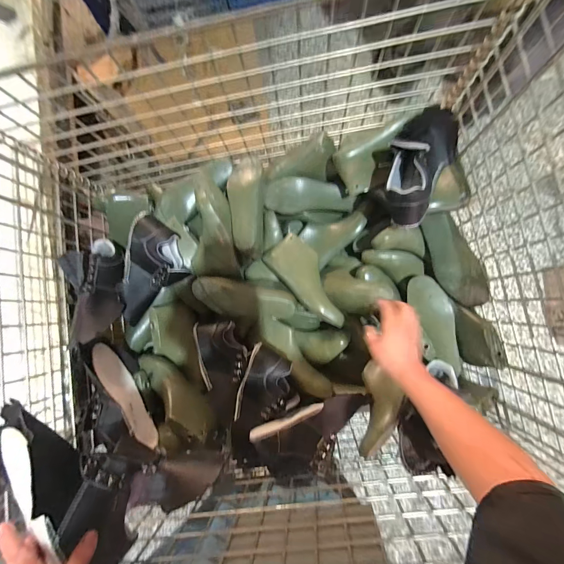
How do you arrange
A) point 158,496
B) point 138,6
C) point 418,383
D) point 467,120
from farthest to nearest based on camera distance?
point 138,6 > point 467,120 > point 158,496 > point 418,383

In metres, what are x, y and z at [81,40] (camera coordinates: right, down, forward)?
(-1.075, -1.292, 1.586)

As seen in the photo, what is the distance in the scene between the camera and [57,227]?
709 mm

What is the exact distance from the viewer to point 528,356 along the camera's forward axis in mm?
600

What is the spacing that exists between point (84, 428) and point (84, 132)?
0.642 m

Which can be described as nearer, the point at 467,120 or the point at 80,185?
the point at 467,120

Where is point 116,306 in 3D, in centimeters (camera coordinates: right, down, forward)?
(-40.5, 5.9, 72.6)

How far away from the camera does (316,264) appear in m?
0.755

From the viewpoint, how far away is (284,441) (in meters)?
0.640

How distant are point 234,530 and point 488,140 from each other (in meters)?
0.887

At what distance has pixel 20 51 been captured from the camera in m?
0.774

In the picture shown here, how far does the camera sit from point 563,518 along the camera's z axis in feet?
0.893

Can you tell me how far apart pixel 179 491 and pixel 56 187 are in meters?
0.744

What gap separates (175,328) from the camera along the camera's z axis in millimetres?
774

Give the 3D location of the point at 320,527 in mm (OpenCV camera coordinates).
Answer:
(64, 407, 492)

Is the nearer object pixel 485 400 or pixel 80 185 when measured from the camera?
pixel 485 400

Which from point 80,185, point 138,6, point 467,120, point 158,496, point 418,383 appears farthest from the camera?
point 138,6

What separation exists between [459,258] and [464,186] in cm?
16.0

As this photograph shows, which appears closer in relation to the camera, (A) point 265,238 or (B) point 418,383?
(B) point 418,383

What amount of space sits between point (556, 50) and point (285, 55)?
0.414 metres

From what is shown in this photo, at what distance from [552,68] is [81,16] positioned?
2.118m

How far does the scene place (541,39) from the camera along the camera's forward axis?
449 millimetres

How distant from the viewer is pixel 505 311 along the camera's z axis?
2.125 feet
